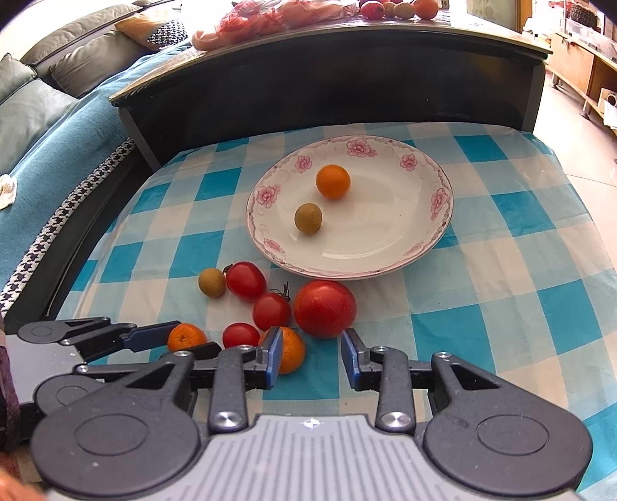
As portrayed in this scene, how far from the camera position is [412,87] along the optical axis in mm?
293

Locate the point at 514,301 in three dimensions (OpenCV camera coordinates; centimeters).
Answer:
(15.8, 2.6, 18.1)

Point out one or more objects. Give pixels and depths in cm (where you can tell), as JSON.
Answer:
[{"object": "orange", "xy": [289, 350]}, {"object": "longan", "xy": [307, 219], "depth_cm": 24.2}, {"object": "dark raised table", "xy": [328, 77], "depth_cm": 30.1}, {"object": "big red tomato", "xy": [325, 308], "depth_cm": 18.2}]

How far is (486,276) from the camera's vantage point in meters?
0.200

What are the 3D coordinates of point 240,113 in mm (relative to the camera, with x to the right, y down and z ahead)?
(-100, -223, 363)

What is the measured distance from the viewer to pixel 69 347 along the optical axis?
0.134 m

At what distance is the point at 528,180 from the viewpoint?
23.8 cm

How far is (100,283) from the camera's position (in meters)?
0.281

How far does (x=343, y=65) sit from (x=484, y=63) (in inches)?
7.08

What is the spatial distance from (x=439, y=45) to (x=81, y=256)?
0.590 m

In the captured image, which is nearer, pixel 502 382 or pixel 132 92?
pixel 502 382

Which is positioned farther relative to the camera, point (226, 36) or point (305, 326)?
point (226, 36)

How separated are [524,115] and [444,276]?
29.6cm

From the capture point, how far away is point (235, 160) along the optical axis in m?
0.369

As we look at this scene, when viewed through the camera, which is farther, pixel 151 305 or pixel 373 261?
pixel 151 305

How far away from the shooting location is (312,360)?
0.655 feet

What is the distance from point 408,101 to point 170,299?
0.364 meters

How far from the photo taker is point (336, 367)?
0.634ft
